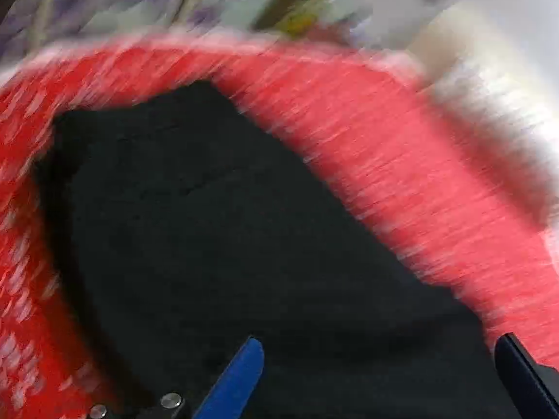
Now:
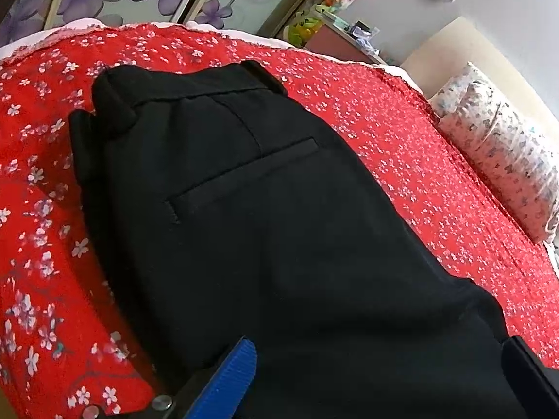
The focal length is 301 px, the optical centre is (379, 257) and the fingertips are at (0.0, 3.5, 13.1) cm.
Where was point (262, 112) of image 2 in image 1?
[215, 133]
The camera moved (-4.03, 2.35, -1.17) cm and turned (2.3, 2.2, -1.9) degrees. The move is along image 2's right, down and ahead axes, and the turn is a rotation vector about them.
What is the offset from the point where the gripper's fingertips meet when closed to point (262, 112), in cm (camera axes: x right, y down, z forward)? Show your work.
In image 1: (215, 133)
Lens distortion: too large to triangulate
Depth ≈ 16.9 cm
Right of the camera ≈ -7.7 cm
Down from the camera ≈ -9.5 cm
Offset = (right, down, depth) − fingertips = (-7.7, -9.5, 16.9) − (0.0, 3.5, 13.1) = (-7.7, -13.0, 3.8) cm
Is that point where the fingertips would close? no
